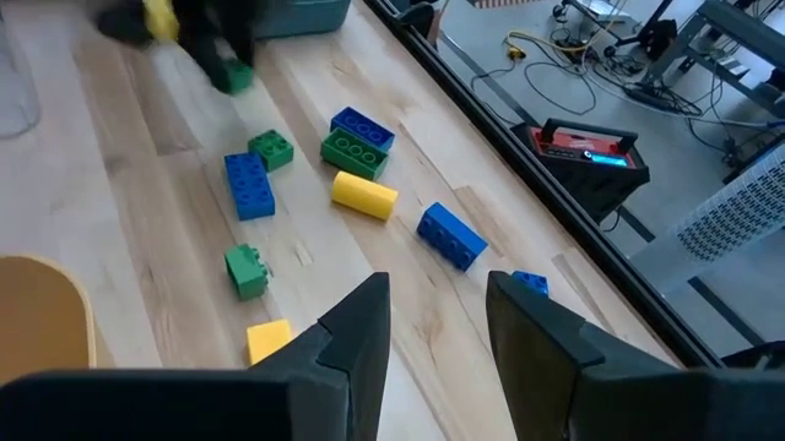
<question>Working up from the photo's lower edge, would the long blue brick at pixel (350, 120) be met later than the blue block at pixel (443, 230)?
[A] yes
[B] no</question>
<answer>A</answer>
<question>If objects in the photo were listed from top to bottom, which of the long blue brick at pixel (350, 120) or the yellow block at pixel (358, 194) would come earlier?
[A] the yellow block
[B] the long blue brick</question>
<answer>B</answer>
